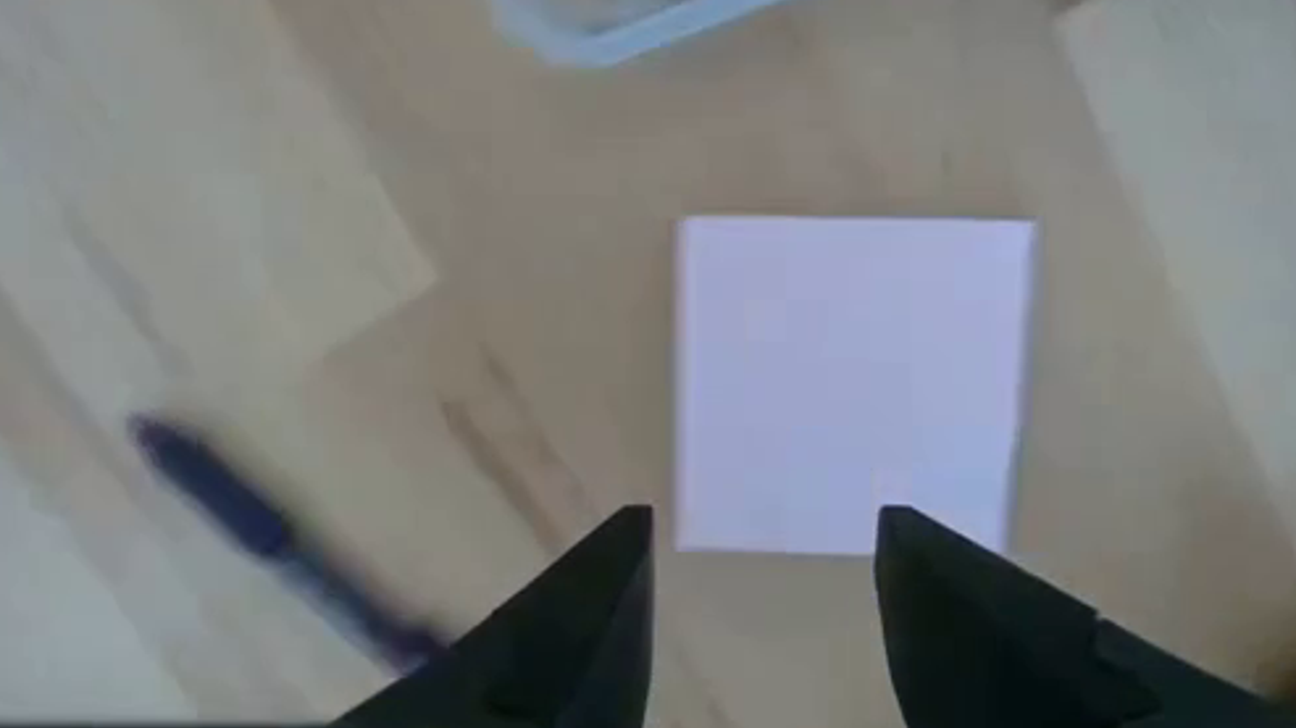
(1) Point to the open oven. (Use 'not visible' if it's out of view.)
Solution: not visible
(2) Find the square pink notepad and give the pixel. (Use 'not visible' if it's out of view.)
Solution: (855, 382)
